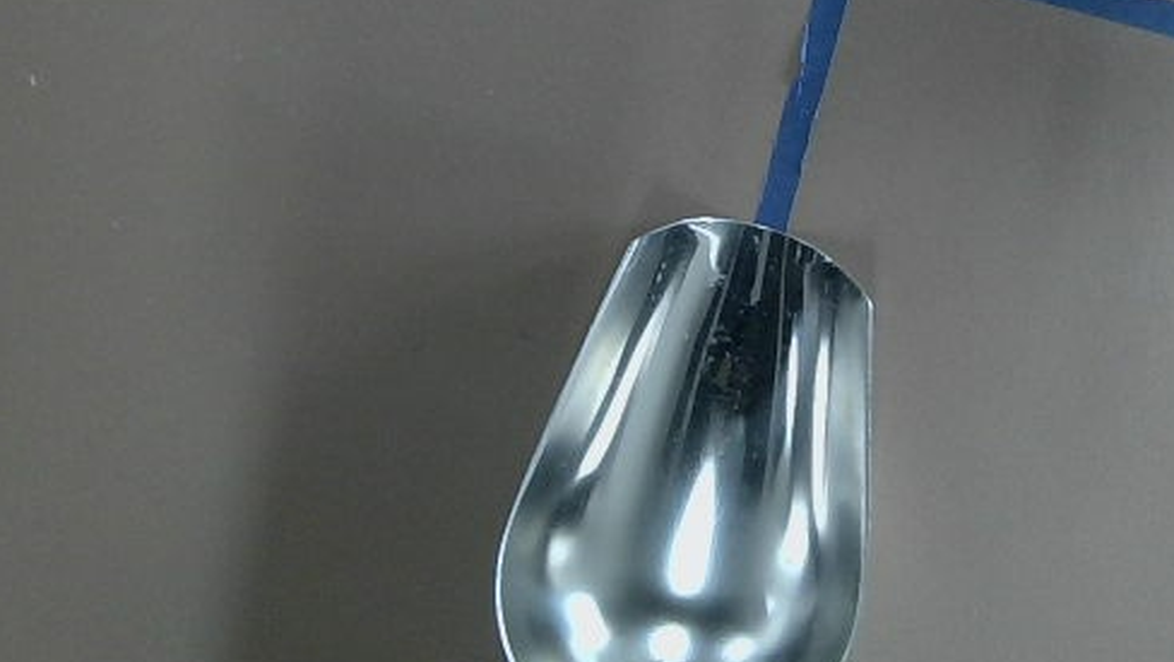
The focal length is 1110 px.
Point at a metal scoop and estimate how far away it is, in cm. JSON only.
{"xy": [686, 523], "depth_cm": 30.3}
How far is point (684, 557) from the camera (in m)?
0.302
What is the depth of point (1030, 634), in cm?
33.6
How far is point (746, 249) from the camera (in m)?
0.319
